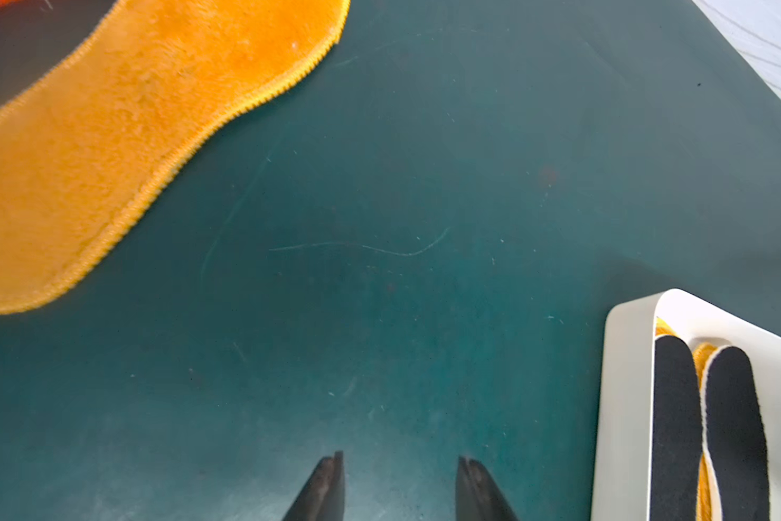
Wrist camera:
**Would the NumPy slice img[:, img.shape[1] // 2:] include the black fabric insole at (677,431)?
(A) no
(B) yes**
(B)

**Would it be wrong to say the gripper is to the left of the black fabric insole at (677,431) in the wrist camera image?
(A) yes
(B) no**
(B)

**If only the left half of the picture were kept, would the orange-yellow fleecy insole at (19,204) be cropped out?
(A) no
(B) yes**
(A)

